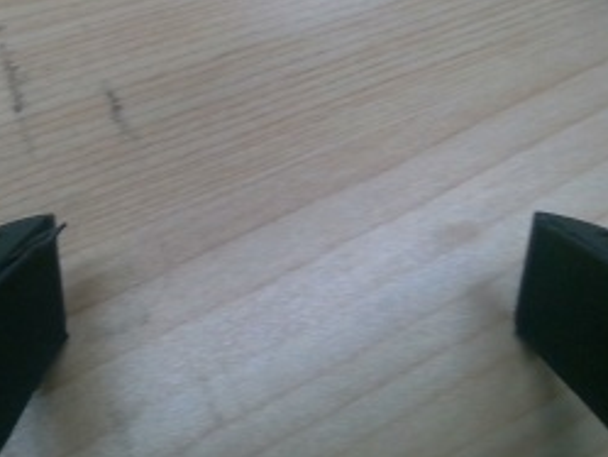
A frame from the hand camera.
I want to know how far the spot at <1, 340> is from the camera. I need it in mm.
65 mm

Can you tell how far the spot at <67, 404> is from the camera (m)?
0.091 m

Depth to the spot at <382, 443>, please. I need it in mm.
95 mm

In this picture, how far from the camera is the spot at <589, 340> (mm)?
80 mm

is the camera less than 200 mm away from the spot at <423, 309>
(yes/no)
yes

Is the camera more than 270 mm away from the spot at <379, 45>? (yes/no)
no

